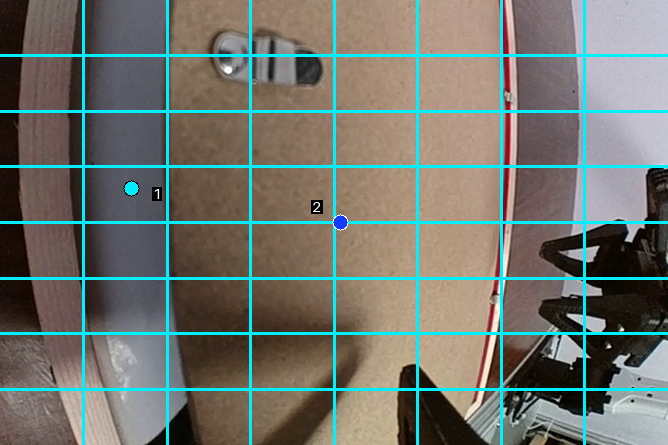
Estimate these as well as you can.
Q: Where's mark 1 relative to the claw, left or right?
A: Left, that's it.
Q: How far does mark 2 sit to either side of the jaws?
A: That's 0.5 cm to the right.
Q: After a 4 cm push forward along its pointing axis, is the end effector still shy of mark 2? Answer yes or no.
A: No
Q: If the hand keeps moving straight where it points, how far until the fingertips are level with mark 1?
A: Mark 1 is 4.7 cm ahead.
